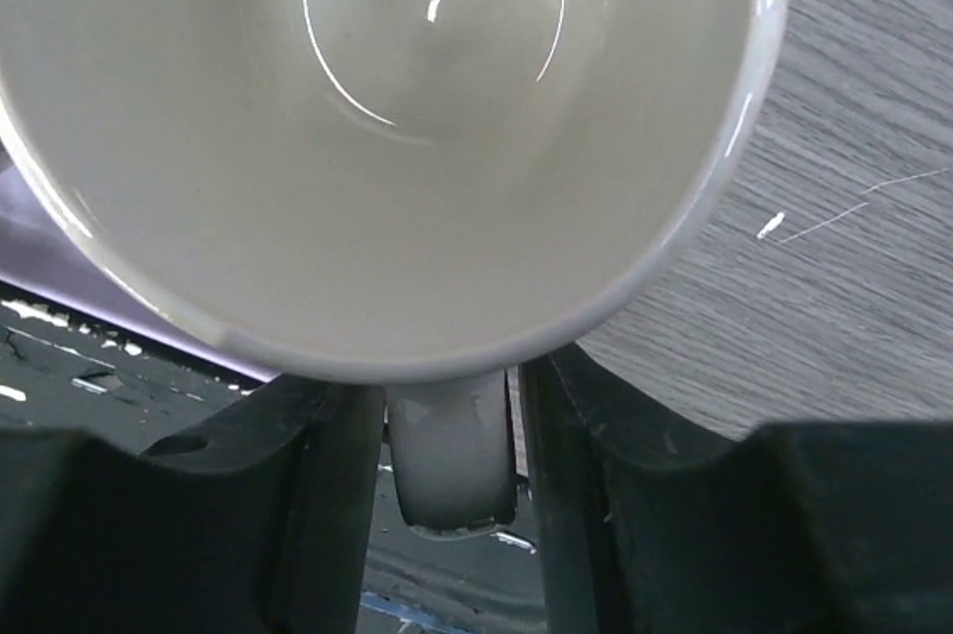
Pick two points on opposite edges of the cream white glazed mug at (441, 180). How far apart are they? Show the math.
True size: about 8.0 cm
Endpoints: (27, 180), (725, 180)
Size in the image = 725 - 27 = 698 px
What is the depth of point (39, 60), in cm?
7.6
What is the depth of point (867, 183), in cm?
15.6
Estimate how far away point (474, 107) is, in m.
0.140
